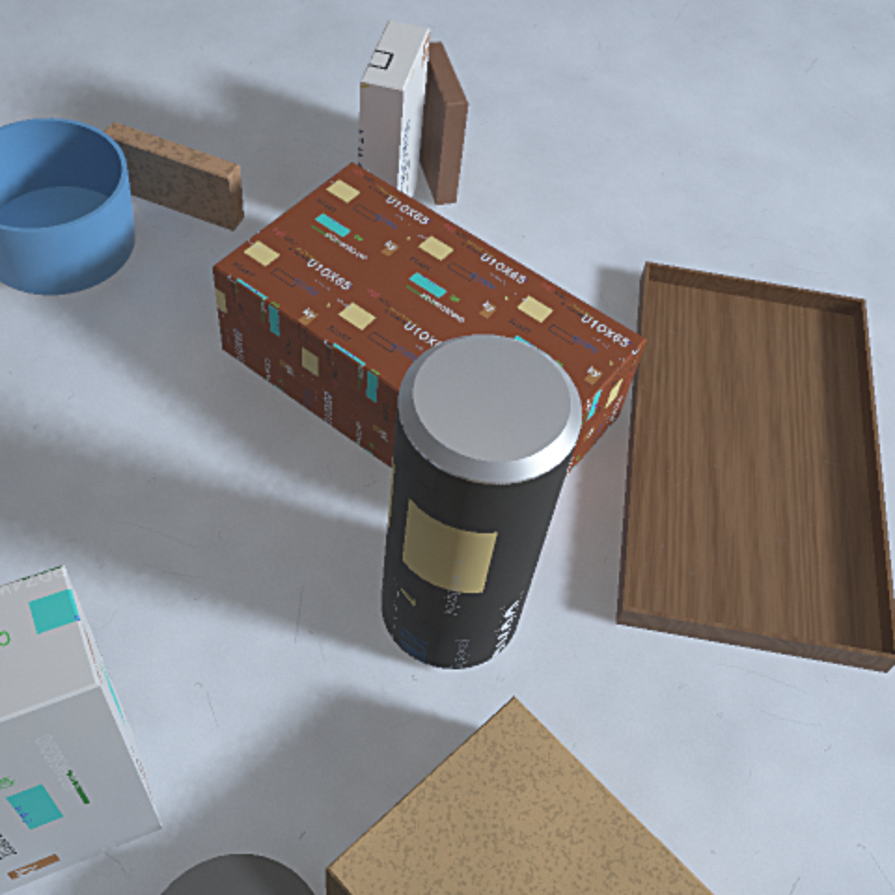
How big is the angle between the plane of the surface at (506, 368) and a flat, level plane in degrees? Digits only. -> 0
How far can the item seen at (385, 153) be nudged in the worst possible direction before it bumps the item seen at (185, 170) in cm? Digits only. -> 6
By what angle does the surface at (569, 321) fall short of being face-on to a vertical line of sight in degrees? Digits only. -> 0
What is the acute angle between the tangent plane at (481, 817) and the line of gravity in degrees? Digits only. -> 90
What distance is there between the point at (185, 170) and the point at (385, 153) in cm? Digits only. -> 10
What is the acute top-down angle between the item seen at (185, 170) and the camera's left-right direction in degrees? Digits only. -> 22
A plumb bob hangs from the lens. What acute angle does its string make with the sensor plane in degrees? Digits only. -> 55
